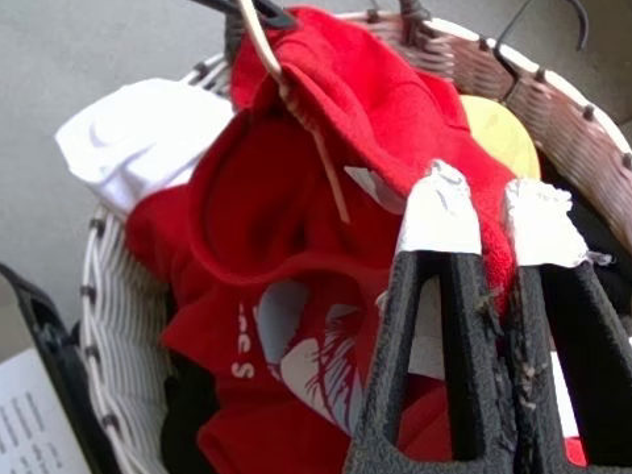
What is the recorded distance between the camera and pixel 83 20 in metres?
0.958

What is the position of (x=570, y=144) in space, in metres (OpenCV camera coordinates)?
(0.167, -0.061, 0.539)

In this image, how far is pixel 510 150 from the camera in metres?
0.494

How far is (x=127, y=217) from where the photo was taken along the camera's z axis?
52.7 centimetres

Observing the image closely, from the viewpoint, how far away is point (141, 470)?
1.624ft

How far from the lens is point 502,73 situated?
0.536 metres

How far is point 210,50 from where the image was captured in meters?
0.934

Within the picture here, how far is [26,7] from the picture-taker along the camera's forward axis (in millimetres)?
969

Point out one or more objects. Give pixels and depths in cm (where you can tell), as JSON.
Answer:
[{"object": "woven basket", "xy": [121, 321], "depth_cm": 54.7}, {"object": "red cloth", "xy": [304, 282]}]

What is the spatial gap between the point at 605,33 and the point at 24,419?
668 millimetres

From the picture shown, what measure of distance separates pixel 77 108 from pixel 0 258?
17.4cm

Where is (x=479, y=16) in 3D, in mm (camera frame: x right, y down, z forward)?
(179, -239, 904)

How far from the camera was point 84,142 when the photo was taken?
54.1 cm

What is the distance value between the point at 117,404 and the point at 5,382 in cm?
13.1

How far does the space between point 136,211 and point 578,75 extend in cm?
54.2
